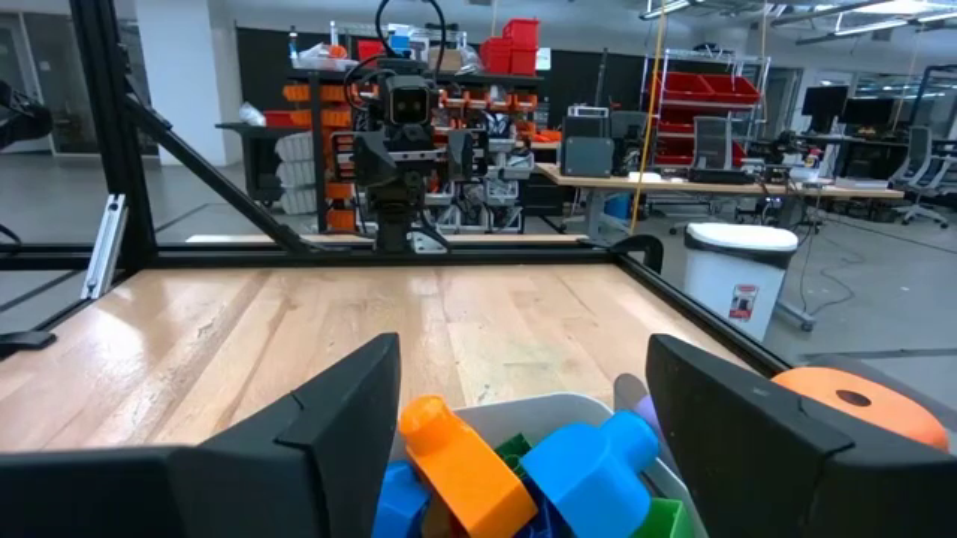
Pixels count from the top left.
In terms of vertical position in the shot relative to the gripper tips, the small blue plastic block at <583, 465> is further down.
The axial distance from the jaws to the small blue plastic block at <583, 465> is 0.067m.
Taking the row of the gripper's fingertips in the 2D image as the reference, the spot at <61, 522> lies below it.
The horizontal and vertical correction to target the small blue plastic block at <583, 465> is 0.033m right and 0.093m down.
